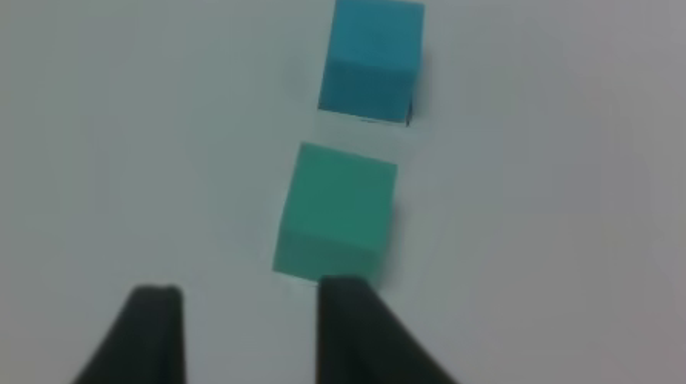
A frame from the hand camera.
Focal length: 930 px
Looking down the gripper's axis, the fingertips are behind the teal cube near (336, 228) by 0.20 m.
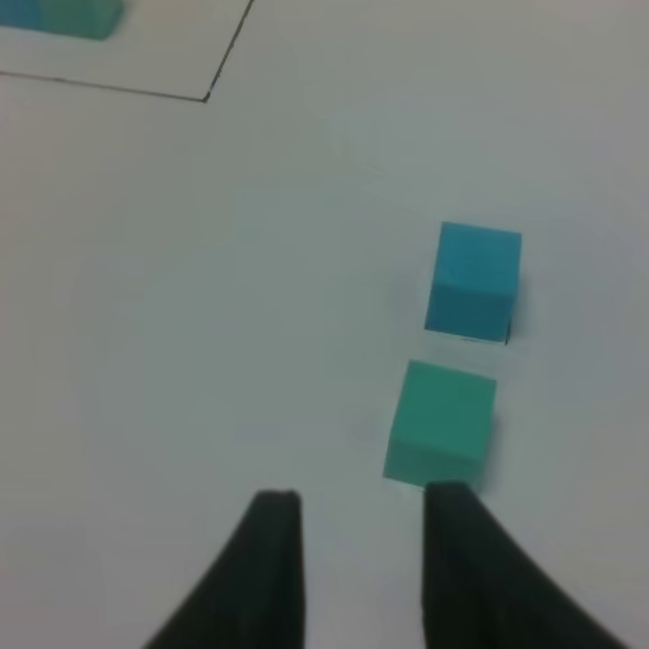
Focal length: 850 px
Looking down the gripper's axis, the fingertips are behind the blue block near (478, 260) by 0.27 m.
